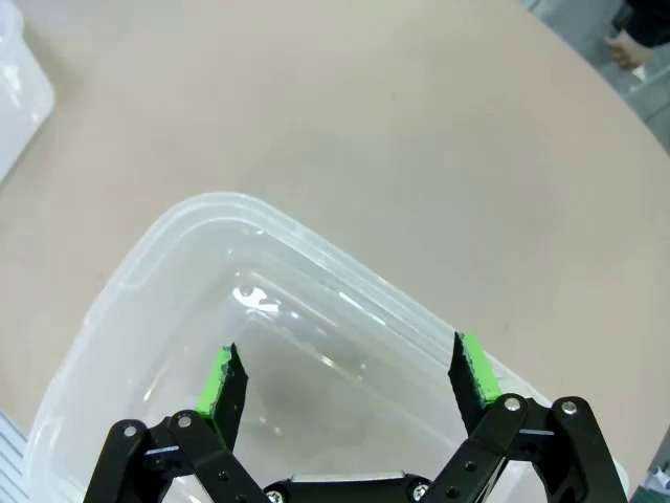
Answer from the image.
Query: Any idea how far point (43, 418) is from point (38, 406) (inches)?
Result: 0.4 inches
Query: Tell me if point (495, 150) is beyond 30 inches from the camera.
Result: no
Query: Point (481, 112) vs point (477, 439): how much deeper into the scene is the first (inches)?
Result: 8.2 inches
